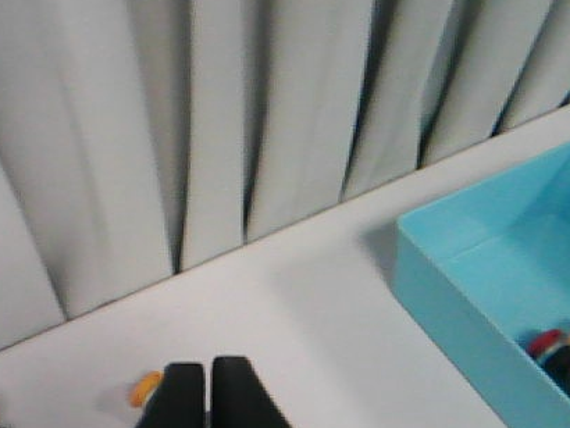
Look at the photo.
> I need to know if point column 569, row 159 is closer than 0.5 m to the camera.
No
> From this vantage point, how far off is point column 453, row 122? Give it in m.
0.780 m
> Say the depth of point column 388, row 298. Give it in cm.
68.9 cm
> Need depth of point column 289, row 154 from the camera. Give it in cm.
63.9 cm
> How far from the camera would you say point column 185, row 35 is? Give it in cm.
48.5 cm
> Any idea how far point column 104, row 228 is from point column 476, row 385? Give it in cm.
35.3 cm
